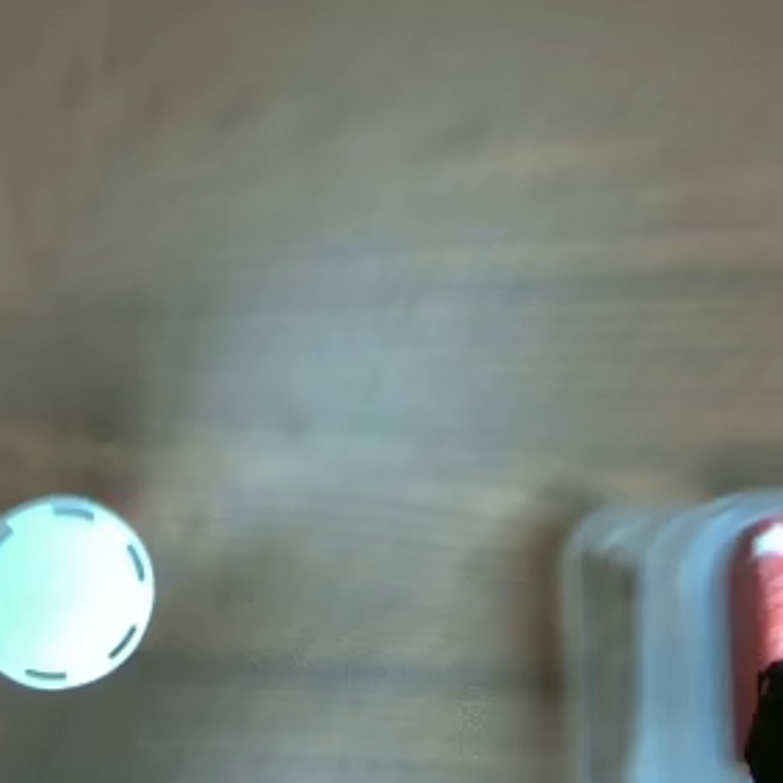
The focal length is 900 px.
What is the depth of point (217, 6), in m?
0.326
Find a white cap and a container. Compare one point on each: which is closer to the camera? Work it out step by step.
White cap: pixel (59, 576), depth ≈ 16.8 cm
Container: pixel (651, 551), depth ≈ 33.1 cm
Depths: 16.8 < 33.1
Answer: white cap
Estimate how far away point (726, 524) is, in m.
0.337
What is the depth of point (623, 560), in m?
0.330
